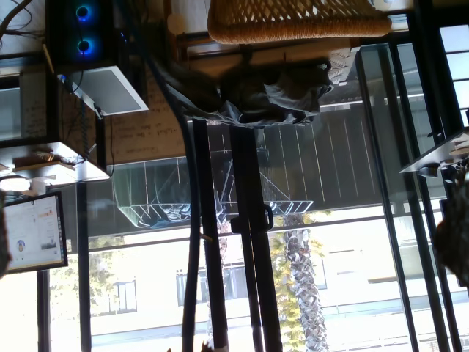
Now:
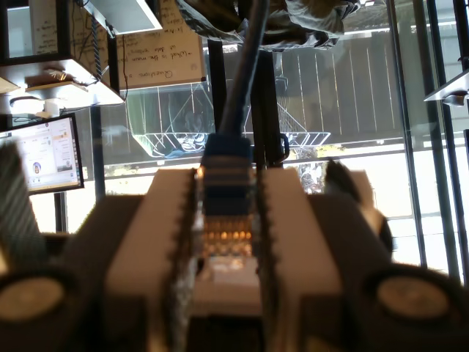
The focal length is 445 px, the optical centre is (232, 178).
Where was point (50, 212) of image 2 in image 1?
[33, 289]
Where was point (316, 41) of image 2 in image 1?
[294, 119]
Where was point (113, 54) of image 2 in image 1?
[100, 133]
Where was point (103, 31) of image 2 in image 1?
[91, 111]
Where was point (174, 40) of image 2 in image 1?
[160, 118]
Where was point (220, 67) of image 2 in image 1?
[205, 142]
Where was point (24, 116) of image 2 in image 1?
[10, 194]
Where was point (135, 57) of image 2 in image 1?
[122, 134]
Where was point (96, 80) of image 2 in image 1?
[83, 159]
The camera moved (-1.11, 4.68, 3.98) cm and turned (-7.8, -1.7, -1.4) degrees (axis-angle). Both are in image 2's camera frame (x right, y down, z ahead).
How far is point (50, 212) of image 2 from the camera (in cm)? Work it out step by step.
In image 1: (33, 289)
Lens distortion: small
Without the rotation = (33, 289) rotated by (7.8, 1.7, 1.4) degrees = (51, 221)
Parallax in y = 221 − 212 = 9 px, too small to triangulate
Depth by eye ≈ 244.0 cm
